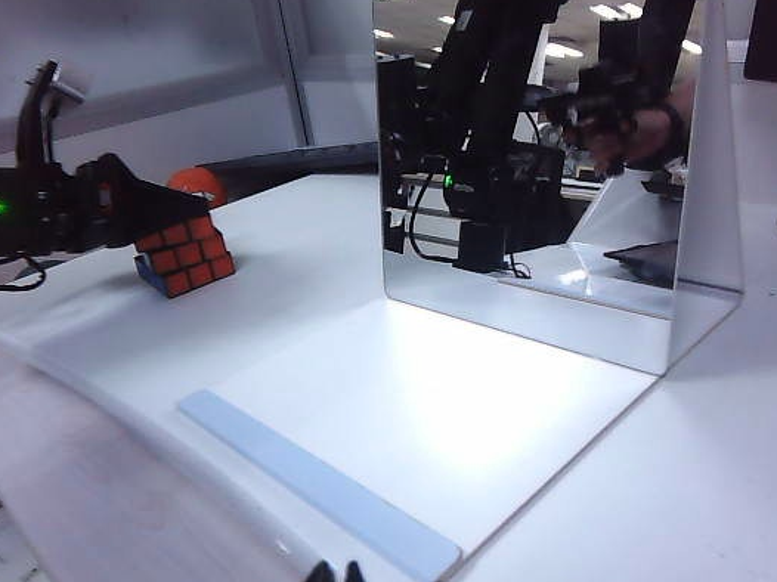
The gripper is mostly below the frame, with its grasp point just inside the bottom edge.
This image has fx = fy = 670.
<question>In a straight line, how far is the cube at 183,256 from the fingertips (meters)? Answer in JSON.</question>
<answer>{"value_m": 0.443}</answer>
